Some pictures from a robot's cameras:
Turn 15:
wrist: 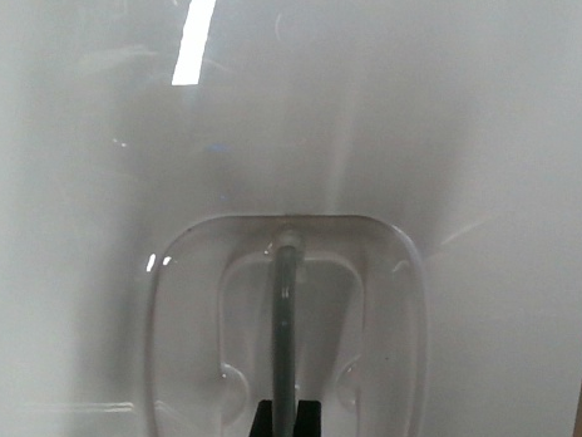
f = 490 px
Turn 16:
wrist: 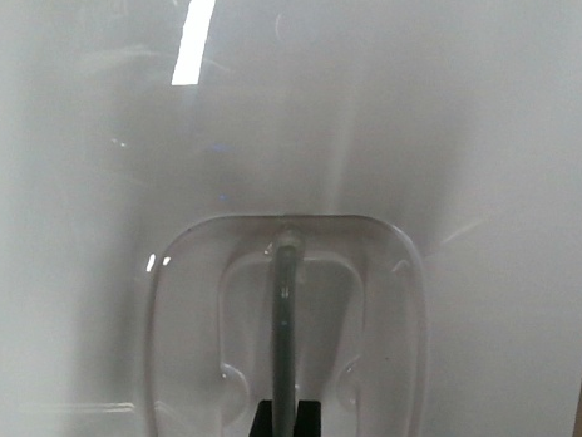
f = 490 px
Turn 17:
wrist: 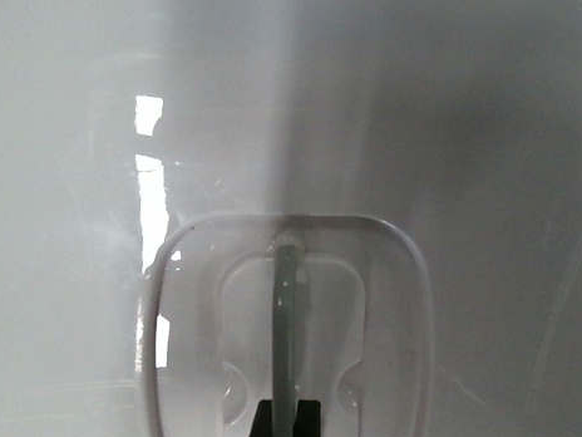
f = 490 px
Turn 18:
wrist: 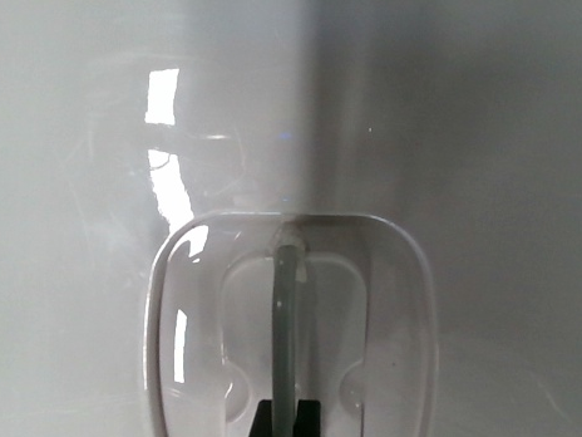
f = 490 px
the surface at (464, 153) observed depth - 206 mm
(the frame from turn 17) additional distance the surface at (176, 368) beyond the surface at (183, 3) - 24 mm
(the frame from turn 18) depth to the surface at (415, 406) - 225 mm
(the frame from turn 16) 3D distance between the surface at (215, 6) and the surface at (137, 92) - 37 mm
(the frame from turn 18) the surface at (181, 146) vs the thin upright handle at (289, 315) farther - The surface at (181, 146)
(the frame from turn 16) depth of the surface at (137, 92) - 164 mm
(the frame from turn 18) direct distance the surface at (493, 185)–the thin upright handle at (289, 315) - 107 mm
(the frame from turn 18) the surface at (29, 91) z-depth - 201 mm
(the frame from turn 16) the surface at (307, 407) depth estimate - 150 mm
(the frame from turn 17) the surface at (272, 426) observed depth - 144 mm
